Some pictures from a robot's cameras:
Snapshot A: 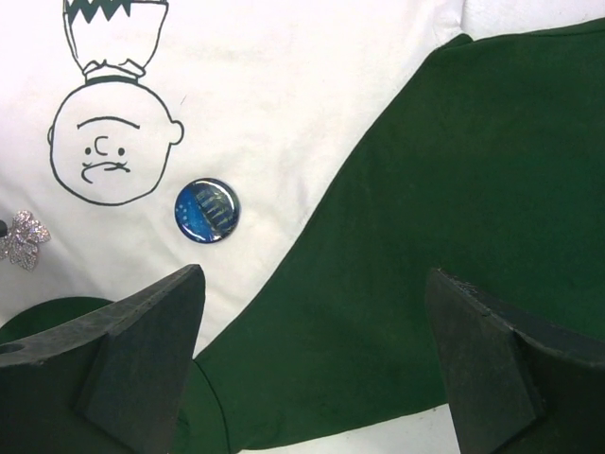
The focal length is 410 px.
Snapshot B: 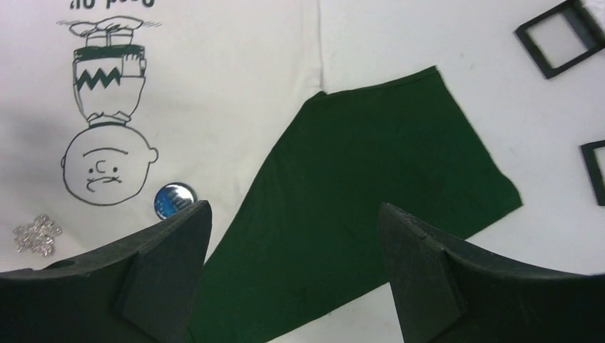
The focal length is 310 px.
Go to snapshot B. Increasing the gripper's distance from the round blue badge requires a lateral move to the right.
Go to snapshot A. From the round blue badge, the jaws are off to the right as seen in the photo.
